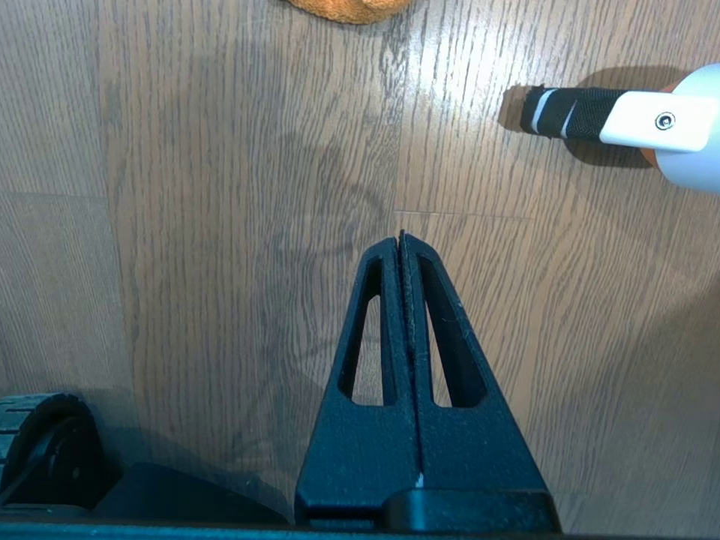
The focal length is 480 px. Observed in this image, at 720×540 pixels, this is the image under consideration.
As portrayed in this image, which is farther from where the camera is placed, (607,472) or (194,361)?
(607,472)

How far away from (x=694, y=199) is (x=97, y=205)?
534 millimetres

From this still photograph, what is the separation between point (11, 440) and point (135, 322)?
136 mm

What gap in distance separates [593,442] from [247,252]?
0.420 metres

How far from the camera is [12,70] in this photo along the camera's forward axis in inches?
15.16

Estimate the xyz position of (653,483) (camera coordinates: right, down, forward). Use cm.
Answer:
(33.6, 24.5, 54.6)

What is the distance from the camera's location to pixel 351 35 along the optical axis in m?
0.377

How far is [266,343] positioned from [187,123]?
213mm

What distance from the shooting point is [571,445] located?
1.711 feet

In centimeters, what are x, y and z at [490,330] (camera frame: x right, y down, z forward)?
(12.5, 5.8, 46.8)

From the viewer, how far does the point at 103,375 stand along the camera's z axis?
48.6cm

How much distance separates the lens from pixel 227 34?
37.7 centimetres

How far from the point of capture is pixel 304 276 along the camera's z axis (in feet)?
1.465

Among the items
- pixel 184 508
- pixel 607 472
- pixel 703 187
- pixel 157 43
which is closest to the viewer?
pixel 703 187

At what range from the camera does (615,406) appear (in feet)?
1.656

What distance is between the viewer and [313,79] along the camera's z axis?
388 millimetres

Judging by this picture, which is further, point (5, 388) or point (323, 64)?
point (5, 388)
